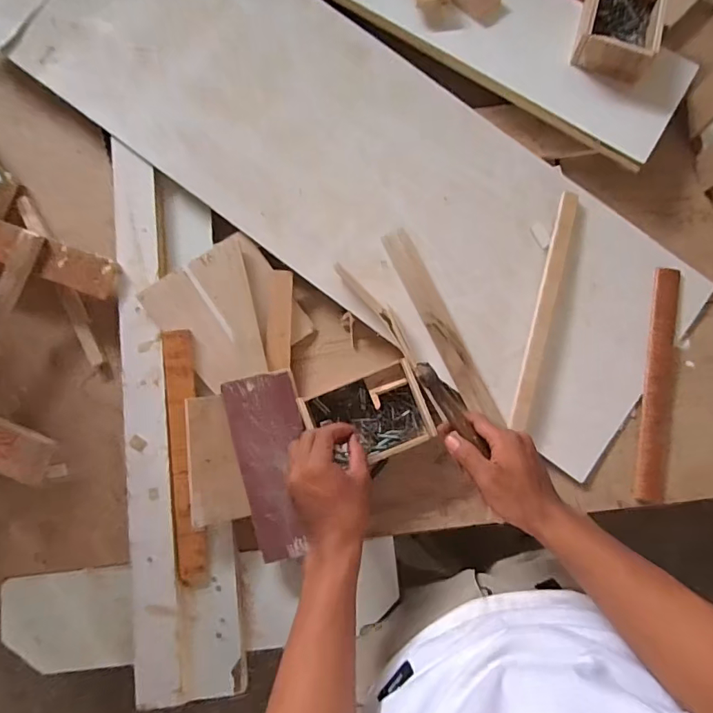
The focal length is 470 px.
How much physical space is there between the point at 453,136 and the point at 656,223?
309mm

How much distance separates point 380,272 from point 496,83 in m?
0.295

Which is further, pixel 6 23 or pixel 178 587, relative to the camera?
pixel 6 23

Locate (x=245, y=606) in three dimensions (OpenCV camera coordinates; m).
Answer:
(-0.132, 0.308, 0.599)

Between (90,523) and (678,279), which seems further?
(90,523)

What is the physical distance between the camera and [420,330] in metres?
0.595

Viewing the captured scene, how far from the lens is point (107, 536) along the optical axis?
64.1cm

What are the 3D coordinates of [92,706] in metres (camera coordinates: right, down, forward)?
(-0.713, 0.960, 1.374)

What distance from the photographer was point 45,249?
2.037 ft

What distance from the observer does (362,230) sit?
62.0cm

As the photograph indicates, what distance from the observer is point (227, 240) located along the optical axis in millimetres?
617

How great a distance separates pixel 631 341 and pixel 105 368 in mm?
688

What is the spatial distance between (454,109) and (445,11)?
0.129 meters

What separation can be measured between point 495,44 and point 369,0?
17.8 centimetres

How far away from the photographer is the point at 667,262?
1.916 feet

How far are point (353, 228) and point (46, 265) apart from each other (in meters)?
0.385

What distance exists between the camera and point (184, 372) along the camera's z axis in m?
0.603

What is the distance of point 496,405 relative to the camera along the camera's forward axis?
579 millimetres

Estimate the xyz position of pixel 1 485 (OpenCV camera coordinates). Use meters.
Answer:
(-0.447, 0.163, 0.648)

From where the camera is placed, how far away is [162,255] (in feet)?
2.067
